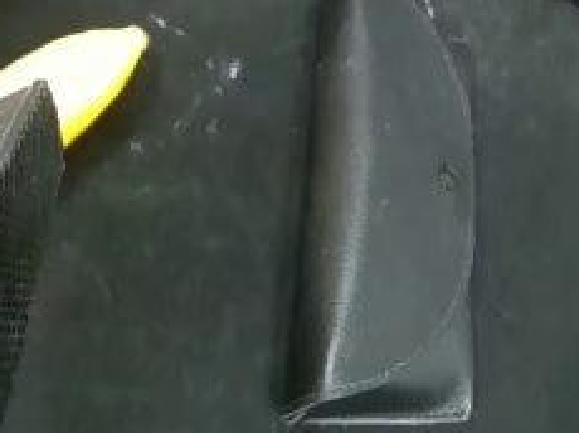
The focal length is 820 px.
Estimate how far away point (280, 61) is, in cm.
34.1
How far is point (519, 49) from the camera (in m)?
0.377
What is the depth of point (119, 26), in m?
0.329
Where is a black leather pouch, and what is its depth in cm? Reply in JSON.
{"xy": [378, 373], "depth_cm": 26.2}
